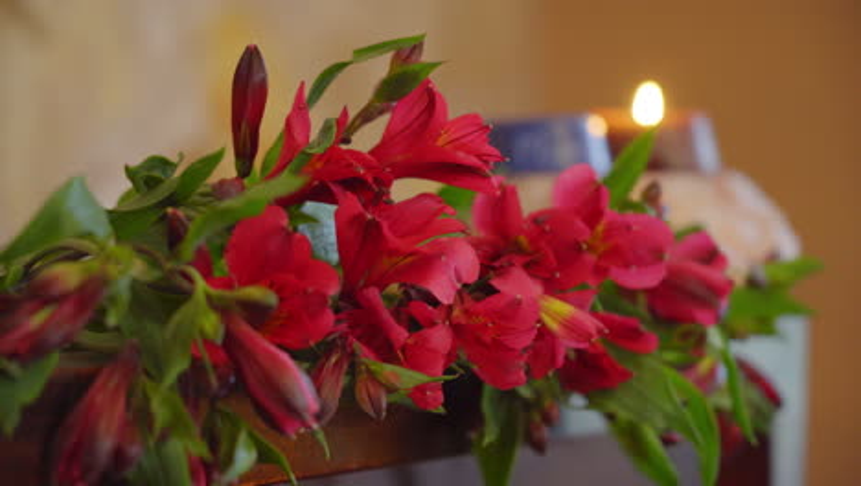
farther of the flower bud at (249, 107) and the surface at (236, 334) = The flower bud at (249, 107).
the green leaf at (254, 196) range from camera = 44 cm.
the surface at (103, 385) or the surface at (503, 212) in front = The surface at (103, 385).
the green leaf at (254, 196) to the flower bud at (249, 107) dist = 7 cm.
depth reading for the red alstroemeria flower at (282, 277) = 45 cm.
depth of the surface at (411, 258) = 49 cm.
